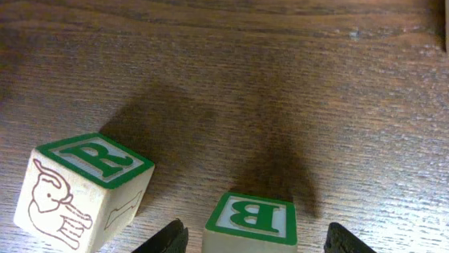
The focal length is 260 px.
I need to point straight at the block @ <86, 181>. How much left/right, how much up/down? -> Left by 53 mm / up by 26 mm.
